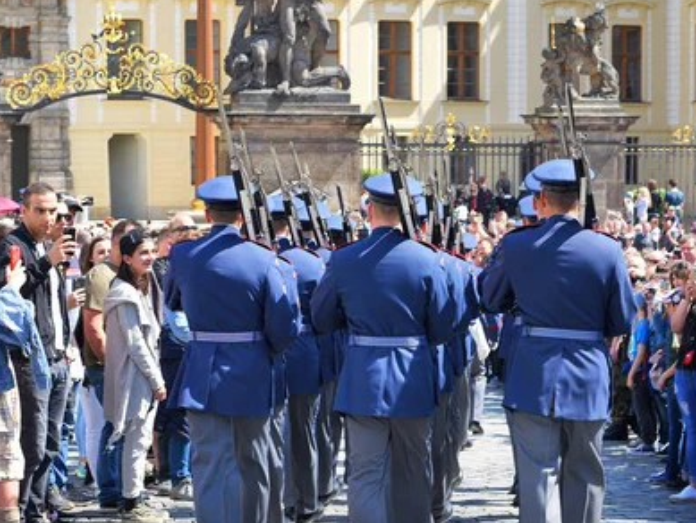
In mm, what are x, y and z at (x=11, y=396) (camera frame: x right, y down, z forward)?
(-1727, 693, 9714)

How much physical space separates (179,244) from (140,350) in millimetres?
1721

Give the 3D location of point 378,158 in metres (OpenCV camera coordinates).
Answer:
(0.53, -1.81, 33.26)

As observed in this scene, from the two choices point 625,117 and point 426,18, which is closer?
point 625,117

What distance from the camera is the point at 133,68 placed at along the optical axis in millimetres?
25584

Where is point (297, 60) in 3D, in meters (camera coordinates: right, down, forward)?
(-0.67, -2.68, 25.19)

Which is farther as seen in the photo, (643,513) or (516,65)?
(516,65)

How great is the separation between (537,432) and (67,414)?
4.20 m

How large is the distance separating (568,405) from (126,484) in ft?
11.2

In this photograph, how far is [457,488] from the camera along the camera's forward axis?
13085 millimetres

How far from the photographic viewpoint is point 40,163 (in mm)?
47662

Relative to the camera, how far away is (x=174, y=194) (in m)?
49.0

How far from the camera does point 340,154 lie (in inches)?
994

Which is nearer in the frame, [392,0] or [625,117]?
[625,117]

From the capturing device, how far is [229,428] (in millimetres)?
9553

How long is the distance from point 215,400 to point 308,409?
5.93 ft

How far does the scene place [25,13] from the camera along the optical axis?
4821cm

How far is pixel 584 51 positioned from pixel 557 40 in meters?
1.08

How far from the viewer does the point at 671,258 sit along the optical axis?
15937 mm

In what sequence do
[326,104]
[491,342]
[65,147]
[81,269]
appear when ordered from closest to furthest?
[81,269], [491,342], [326,104], [65,147]

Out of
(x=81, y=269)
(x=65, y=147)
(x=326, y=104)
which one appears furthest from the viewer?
(x=65, y=147)

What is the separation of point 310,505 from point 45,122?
37363 millimetres

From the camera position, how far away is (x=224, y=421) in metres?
9.53
